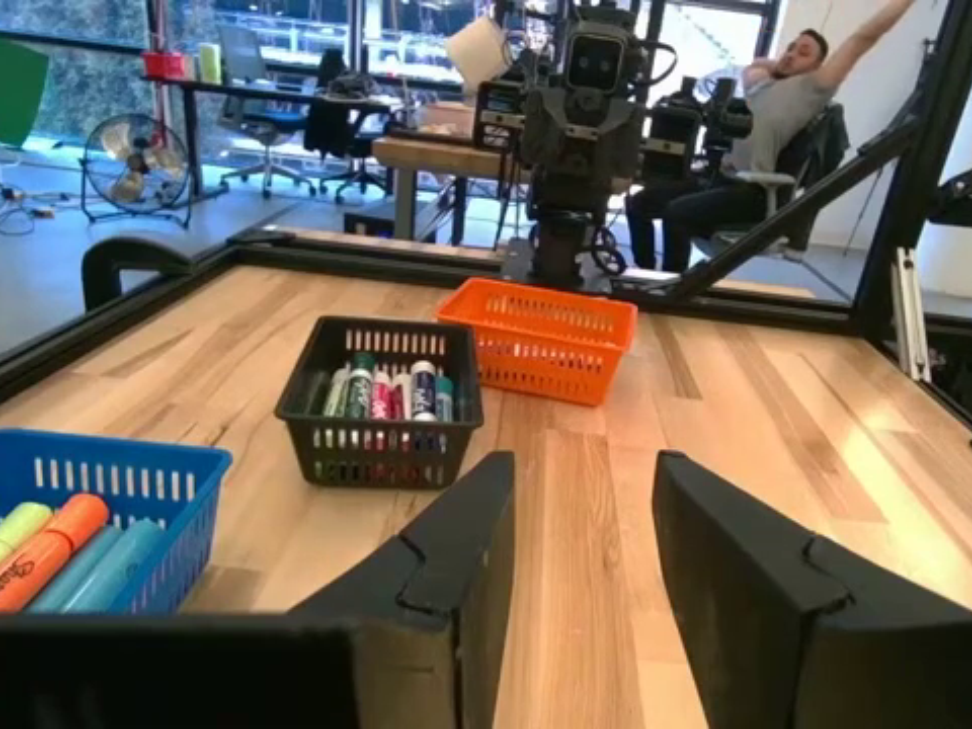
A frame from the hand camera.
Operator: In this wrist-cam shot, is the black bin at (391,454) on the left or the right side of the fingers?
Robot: left
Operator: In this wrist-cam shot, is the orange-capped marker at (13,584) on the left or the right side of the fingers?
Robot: left
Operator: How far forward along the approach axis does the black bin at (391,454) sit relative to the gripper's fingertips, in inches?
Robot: 9.4
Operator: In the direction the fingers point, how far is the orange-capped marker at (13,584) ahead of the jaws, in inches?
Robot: 4.2
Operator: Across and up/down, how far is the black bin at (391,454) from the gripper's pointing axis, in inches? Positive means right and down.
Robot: -3.5, 4.6
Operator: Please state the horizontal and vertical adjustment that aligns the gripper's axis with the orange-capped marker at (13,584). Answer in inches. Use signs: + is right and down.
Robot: -8.1, 4.1
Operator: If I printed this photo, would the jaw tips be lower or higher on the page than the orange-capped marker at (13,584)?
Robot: higher
